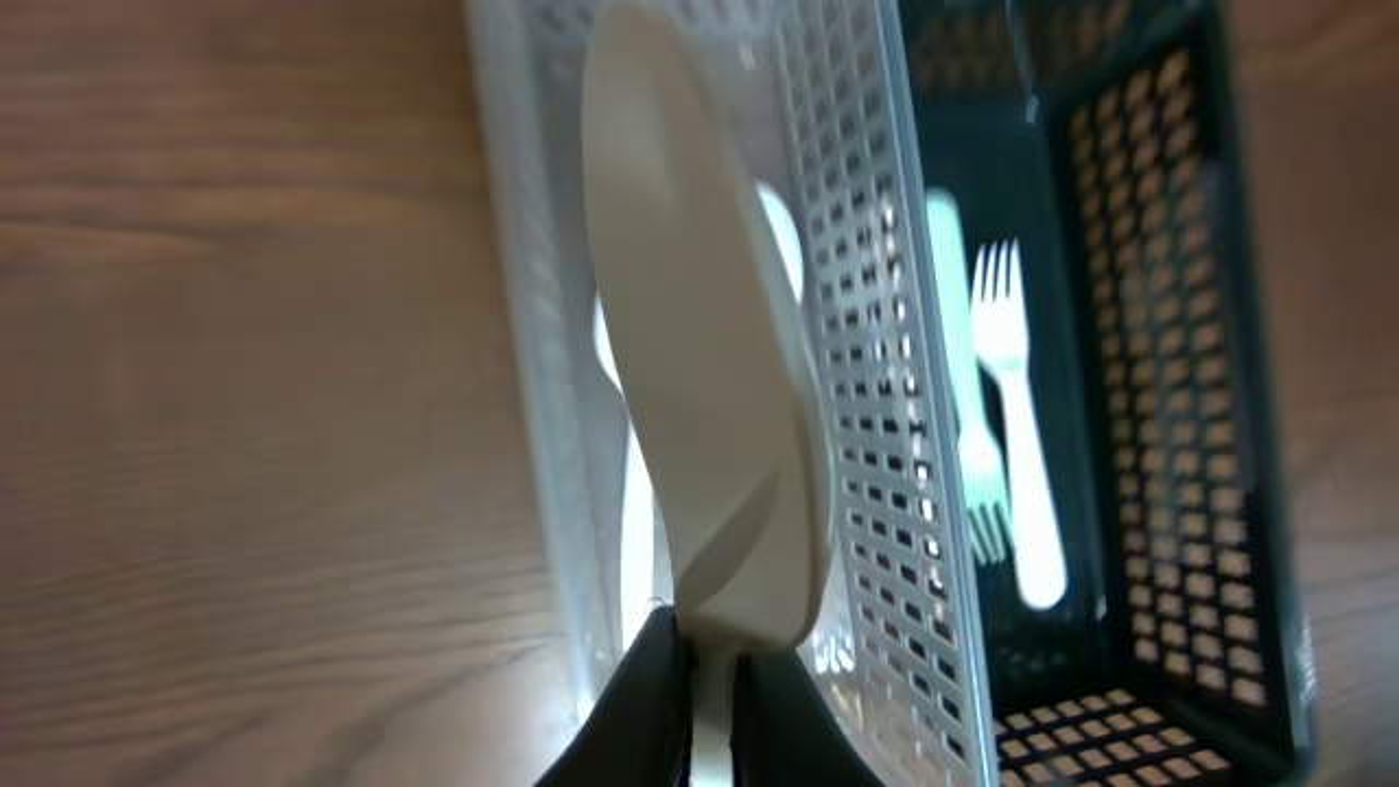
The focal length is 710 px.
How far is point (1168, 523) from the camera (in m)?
0.288
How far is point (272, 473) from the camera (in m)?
0.272
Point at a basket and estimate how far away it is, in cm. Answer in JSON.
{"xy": [1139, 687], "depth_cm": 31.3}
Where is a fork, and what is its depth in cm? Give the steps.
Position in the image: (997, 294)
Edges: (990, 249), (1041, 608)
Size in pixels = sqrt((1041 - 990)^2 + (608 - 249)^2) = 363 px
True size ≈ 16.4 cm
Depth = focal length * true size / size in pixels = 710 * 16.4 / 363 = 32.1 cm
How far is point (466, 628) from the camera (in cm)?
28.5
